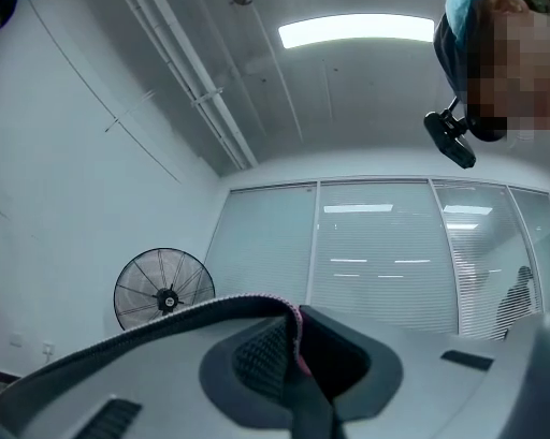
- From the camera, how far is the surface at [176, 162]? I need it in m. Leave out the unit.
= 1.46
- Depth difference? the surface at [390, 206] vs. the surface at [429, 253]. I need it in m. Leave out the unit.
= 0.29
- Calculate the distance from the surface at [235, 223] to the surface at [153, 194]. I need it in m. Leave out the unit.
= 0.79
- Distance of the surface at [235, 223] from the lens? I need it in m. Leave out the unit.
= 1.59
